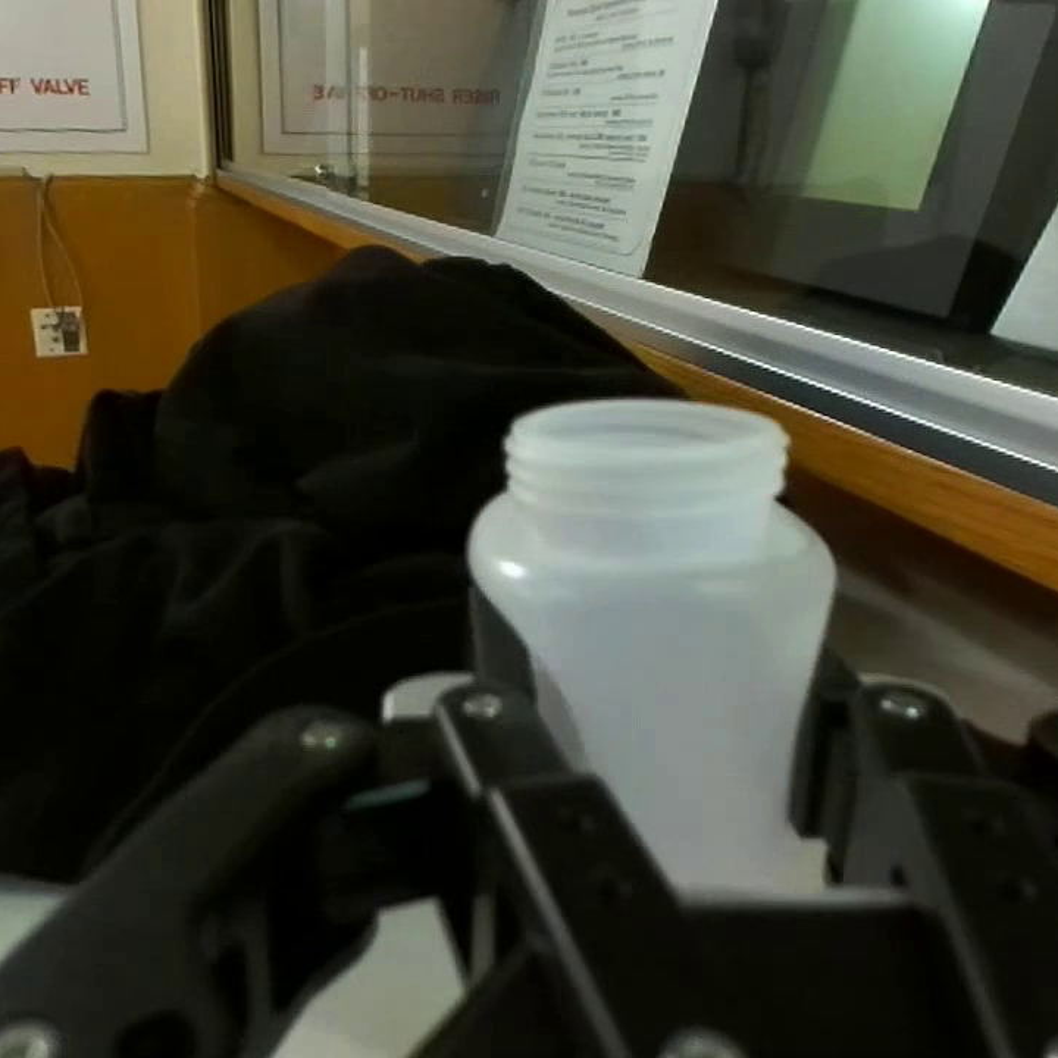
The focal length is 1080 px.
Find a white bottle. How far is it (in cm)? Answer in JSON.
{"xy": [656, 587], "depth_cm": 14.1}
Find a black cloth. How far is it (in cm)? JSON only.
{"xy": [304, 470], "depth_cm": 42.2}
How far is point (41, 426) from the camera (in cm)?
301.3
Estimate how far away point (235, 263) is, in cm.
298.7
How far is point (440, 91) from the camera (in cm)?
129.6
